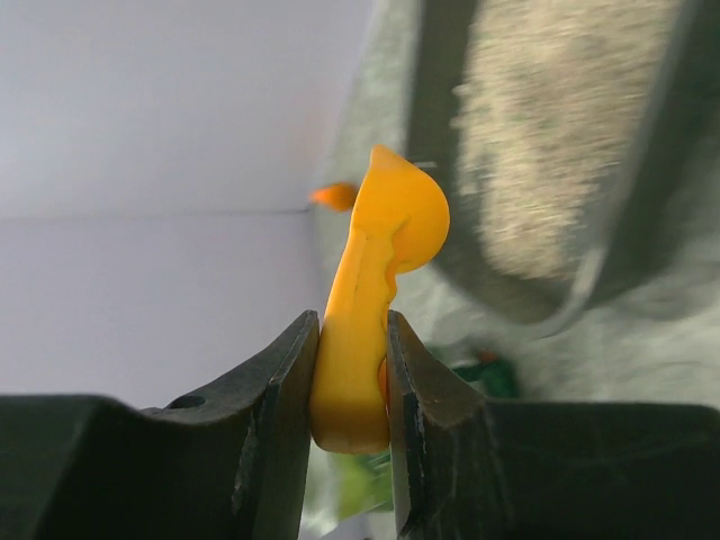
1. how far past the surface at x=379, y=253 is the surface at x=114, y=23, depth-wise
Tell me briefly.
Just about 16.0 inches.
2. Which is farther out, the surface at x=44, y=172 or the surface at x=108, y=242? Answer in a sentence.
That's the surface at x=108, y=242.
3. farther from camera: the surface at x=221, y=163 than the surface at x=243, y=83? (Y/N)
Y
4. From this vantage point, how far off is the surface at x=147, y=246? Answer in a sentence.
It's roughly 37.3 inches from the lens.
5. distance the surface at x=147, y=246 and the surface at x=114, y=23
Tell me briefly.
About 18.9 inches, straight-line.
